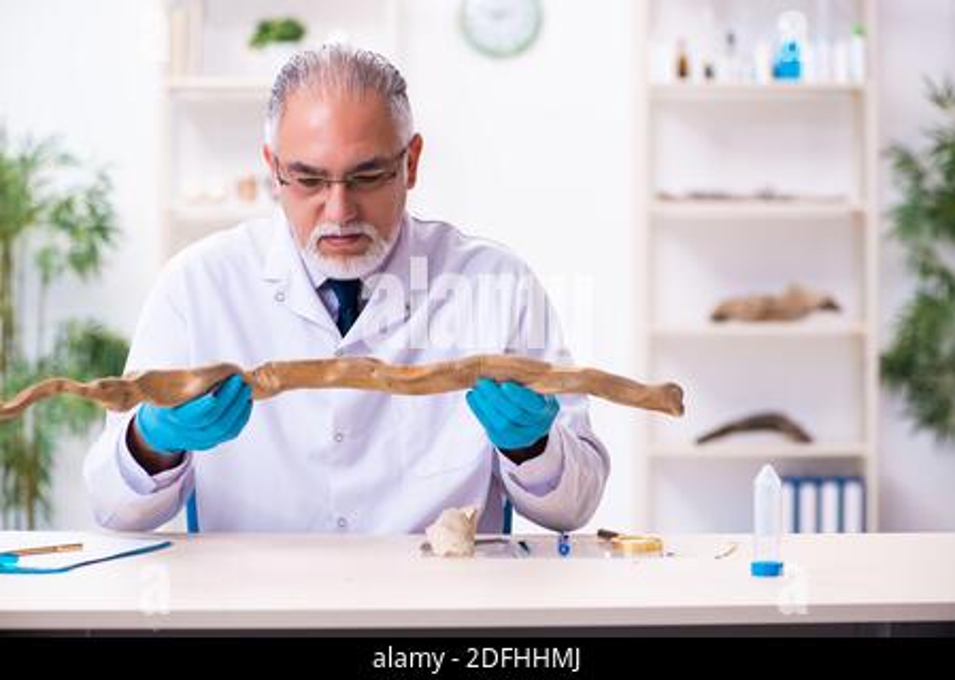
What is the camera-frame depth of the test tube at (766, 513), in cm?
181.0
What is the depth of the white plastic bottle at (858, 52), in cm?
416.8
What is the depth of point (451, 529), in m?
1.81
